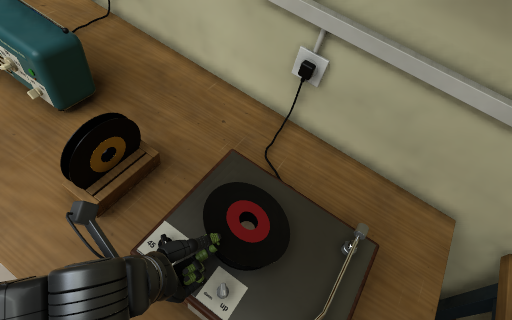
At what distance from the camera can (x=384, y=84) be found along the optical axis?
0.695m

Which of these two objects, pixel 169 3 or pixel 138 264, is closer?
pixel 138 264

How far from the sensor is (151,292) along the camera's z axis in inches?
13.07

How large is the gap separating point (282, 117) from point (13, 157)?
701mm

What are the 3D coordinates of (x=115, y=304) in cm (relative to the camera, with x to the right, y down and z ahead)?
(-13.3, 13.7, 28.2)

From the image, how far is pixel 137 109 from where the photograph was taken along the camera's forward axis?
842mm

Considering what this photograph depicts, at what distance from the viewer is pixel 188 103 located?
0.892 meters

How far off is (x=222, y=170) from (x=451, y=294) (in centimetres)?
94.9

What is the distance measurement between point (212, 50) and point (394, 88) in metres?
0.546

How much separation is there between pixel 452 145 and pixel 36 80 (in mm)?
997

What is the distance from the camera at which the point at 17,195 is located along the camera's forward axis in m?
0.642

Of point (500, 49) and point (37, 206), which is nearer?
point (500, 49)

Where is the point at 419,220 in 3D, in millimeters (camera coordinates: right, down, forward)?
(440, 163, 800)

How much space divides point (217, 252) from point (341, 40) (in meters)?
0.539

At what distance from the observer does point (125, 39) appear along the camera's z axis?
3.310 feet

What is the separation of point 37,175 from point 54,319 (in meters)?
0.532

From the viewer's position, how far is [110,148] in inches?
26.13

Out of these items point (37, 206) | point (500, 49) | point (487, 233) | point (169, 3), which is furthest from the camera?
point (169, 3)

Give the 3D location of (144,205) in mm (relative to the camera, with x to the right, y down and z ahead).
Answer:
(-256, 104, 682)

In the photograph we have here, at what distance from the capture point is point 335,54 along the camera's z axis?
2.347 ft

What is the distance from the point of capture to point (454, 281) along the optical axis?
0.985m

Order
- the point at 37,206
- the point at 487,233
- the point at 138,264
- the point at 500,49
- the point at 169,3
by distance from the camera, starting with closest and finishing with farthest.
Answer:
the point at 138,264
the point at 500,49
the point at 37,206
the point at 487,233
the point at 169,3

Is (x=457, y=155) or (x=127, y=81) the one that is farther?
(x=127, y=81)
